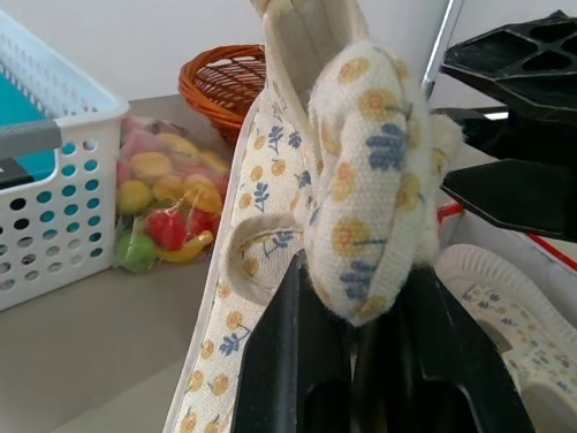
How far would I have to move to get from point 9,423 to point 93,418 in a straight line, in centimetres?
4.2 centimetres
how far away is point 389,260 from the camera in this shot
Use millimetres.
60 millimetres
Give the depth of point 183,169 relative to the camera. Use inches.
15.5 inches
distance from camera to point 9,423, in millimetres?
250 millimetres
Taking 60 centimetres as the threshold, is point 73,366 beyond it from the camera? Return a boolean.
false
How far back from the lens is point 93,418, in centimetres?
25.8 centimetres
